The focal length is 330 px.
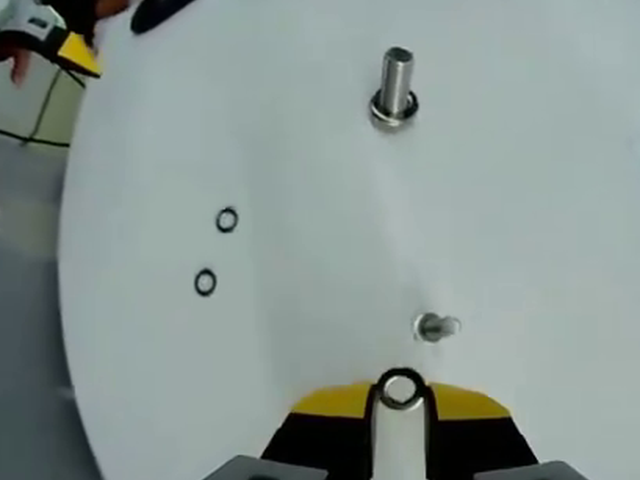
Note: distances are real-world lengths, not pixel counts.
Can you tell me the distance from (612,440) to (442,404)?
21.9 centimetres

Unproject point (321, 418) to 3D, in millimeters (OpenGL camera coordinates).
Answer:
(-1, -47, -79)

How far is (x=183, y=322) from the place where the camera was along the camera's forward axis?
0.715ft

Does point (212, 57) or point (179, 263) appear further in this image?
point (212, 57)

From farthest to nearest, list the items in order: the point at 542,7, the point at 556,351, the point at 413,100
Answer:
the point at 542,7
the point at 413,100
the point at 556,351

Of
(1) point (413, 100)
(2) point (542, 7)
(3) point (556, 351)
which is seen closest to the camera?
(3) point (556, 351)

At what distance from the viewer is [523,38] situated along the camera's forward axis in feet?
0.845

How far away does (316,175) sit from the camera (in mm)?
234

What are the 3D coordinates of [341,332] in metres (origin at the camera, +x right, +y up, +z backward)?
(0.013, -0.058, -0.202)

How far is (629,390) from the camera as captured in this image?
0.153 m

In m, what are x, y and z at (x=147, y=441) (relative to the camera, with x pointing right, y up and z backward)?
(-0.142, -0.150, -0.197)

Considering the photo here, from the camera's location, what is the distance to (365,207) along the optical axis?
223 millimetres

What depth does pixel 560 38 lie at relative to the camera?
0.255 meters

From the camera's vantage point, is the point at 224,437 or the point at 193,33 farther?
the point at 193,33

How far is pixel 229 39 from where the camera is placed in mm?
295

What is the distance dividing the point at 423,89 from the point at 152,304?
27.2cm

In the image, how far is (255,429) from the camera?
0.191 m

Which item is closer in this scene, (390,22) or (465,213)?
(465,213)

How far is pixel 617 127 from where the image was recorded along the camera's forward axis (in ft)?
0.707

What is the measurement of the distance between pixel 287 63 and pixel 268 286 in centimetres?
19.8

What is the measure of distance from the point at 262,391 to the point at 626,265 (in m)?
0.294

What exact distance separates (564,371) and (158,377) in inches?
11.38

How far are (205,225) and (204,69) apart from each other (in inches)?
6.58
